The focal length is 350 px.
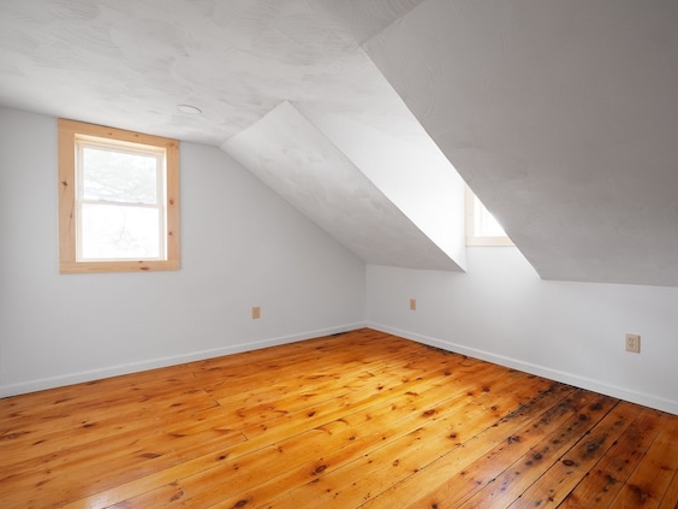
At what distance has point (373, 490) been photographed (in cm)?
150

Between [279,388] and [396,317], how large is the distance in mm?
1849

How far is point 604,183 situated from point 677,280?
98cm

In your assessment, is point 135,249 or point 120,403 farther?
point 135,249

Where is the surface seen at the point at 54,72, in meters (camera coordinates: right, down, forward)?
(-1.54, -0.98, 1.96)

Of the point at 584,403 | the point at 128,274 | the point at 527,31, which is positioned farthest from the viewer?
the point at 128,274

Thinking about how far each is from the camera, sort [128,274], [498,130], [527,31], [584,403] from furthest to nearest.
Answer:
[128,274] > [584,403] > [498,130] > [527,31]

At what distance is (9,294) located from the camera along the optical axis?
2.51 meters

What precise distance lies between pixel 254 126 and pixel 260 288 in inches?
63.8

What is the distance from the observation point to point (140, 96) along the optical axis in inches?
88.0

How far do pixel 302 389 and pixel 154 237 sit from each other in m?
1.85

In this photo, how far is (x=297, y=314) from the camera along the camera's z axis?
390 centimetres

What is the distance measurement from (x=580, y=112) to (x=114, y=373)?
136 inches

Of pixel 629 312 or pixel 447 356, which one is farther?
pixel 447 356

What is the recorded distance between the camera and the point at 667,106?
48.1 inches

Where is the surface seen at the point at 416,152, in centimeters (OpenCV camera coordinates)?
(63, -83, 285)

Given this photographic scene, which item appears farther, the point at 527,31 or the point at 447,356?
the point at 447,356

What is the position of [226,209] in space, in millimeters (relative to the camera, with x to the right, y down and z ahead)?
(-1070, -424, 3414)

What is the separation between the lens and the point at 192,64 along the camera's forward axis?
1.81 metres

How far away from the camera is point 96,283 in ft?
9.19

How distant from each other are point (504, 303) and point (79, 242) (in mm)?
3476

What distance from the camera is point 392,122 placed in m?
2.40

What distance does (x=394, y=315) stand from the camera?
4109 millimetres
